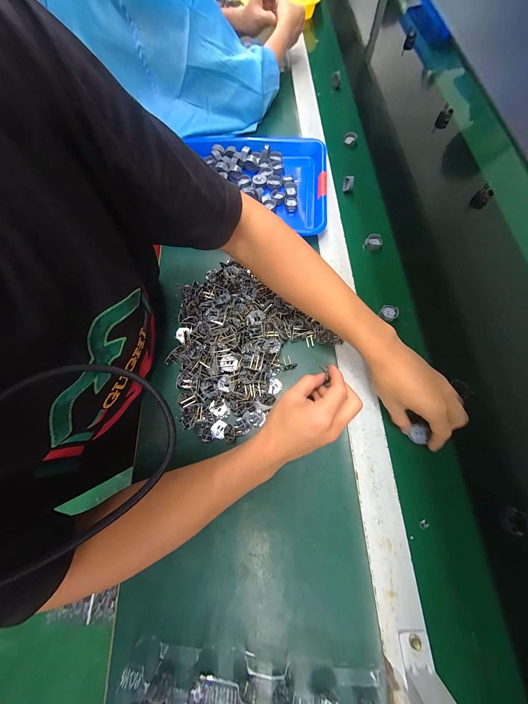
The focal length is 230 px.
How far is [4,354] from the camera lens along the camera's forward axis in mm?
153

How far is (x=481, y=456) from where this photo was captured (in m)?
0.479

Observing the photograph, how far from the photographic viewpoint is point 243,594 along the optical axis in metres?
0.262

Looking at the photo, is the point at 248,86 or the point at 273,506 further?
the point at 248,86

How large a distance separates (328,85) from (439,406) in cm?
85.4

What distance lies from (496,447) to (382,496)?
0.359 meters

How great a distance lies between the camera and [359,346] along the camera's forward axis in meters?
0.283

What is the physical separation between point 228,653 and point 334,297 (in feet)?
1.333

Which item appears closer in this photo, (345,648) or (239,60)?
(345,648)

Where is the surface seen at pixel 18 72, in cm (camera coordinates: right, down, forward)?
(-14.2, -16.2, 13.3)

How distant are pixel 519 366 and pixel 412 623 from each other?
483 mm

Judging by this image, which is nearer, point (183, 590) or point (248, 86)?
point (183, 590)

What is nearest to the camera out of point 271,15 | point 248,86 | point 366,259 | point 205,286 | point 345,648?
point 345,648

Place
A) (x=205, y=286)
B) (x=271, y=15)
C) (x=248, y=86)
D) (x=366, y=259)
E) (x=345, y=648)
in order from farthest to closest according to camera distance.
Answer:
(x=271, y=15) > (x=248, y=86) > (x=366, y=259) > (x=205, y=286) > (x=345, y=648)

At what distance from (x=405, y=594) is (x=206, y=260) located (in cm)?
55.6

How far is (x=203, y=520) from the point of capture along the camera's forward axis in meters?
0.253

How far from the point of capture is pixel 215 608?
257 millimetres

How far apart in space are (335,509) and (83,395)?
31.2 centimetres

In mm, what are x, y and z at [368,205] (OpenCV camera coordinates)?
(216, -304, 476)

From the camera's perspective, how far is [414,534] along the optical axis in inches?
11.21

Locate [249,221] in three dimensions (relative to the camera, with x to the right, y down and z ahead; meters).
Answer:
(-0.016, -0.149, 0.263)

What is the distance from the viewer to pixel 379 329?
0.909 ft

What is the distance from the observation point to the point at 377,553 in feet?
0.892
